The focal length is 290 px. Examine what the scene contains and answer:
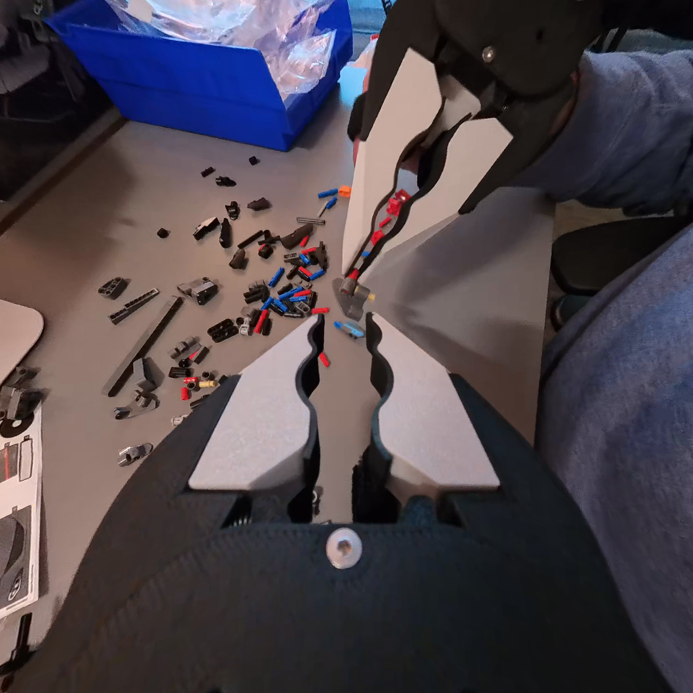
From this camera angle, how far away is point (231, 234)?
1.041 ft

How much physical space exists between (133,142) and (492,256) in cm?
48.8

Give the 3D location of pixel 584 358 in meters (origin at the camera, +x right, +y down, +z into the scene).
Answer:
(0.168, 0.009, 0.206)

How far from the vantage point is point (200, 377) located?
24.8cm

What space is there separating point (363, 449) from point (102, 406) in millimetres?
218

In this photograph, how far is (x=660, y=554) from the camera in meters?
0.140

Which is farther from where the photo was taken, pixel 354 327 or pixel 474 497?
pixel 354 327

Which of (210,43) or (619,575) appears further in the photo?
(210,43)

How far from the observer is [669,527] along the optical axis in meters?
0.136

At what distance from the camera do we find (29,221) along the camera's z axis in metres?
0.340

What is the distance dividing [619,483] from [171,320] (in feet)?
1.144

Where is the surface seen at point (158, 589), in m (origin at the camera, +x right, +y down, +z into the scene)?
(-0.029, 0.037, 0.045)

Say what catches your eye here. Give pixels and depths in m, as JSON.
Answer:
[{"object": "grey table", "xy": [113, 194], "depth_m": 0.355}, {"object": "blue bin", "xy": [210, 86], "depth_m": 0.326}, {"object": "booklet", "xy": [18, 525], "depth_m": 0.204}]

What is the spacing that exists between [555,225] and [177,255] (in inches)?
58.92

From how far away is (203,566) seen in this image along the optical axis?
47 millimetres

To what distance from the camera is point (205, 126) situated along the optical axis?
38.2cm

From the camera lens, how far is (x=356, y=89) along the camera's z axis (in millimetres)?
428

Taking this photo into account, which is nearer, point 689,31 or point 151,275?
point 689,31
